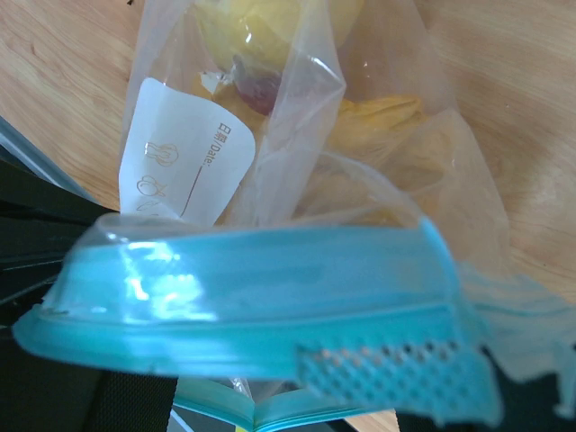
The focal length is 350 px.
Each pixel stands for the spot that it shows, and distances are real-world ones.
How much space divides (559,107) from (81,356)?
161mm

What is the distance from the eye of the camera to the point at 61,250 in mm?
115

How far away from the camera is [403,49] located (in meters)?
0.14

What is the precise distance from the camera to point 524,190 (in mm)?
134

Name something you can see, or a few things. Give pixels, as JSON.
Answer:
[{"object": "blue strip", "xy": [252, 279]}]

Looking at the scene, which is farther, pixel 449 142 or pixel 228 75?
pixel 228 75

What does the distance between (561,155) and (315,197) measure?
9.7cm

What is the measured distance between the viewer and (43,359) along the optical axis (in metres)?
0.05

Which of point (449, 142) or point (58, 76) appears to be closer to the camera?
point (449, 142)

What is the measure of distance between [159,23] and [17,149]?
0.789 feet

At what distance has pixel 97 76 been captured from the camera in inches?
9.99

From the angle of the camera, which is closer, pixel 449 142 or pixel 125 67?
pixel 449 142

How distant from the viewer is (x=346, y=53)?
15.7 cm

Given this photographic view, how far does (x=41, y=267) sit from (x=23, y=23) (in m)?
0.28

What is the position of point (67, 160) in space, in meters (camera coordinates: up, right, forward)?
(0.048, -0.192, 0.306)

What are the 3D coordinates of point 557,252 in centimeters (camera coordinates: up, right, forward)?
(-1.5, 10.6, 13.3)

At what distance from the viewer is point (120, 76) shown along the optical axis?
0.24 m

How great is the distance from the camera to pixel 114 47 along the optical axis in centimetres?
23.6
